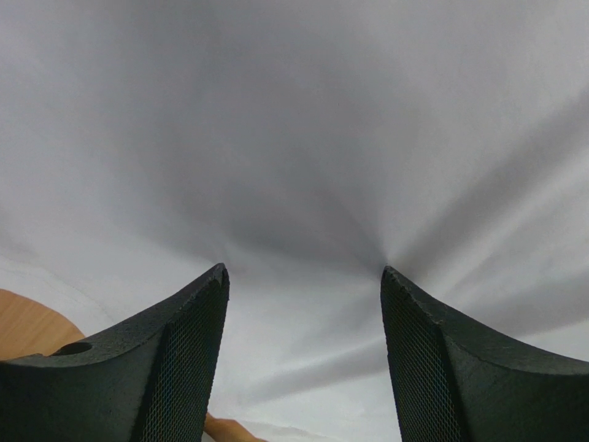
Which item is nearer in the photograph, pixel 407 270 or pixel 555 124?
pixel 555 124

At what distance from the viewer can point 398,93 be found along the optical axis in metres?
0.107

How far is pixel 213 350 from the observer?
12.5 cm

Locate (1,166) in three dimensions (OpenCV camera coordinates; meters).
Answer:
(-0.101, -0.019, 0.139)

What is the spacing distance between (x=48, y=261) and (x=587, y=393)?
0.187 m

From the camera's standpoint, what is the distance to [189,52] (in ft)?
0.348

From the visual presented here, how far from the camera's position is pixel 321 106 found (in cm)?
11.1

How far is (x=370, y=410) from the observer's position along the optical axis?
22.9cm

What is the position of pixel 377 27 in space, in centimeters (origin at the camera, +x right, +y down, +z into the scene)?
(2.0, -4.7, 9.6)

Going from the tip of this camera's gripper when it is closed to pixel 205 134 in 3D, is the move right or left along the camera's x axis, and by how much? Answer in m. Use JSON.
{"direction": "left", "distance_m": 0.030}

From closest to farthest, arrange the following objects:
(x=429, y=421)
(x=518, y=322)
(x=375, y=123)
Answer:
(x=429, y=421) < (x=375, y=123) < (x=518, y=322)

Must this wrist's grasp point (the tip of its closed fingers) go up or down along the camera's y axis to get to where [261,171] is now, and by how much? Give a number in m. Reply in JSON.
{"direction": "up", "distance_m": 0.036}

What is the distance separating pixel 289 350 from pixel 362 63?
0.461 ft

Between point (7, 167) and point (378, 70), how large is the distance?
128 mm

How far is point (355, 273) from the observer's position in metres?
0.154

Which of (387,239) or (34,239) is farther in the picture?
(34,239)

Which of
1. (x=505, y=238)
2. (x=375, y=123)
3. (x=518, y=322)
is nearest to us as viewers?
(x=375, y=123)

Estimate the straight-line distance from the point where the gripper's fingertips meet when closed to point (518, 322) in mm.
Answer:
93

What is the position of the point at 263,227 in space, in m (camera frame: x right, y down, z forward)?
(-0.011, 0.002, 0.143)

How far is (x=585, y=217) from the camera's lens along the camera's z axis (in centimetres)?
12.5

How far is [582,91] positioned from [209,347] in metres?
0.124

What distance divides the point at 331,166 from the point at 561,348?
13.7 cm

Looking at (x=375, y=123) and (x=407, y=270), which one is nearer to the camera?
(x=375, y=123)

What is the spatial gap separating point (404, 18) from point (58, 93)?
9.9 centimetres

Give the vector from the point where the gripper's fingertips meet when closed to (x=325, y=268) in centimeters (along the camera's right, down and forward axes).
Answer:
(0.9, -0.2, 0.5)

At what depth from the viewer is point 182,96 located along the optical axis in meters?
0.114

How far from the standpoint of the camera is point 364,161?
0.121 metres
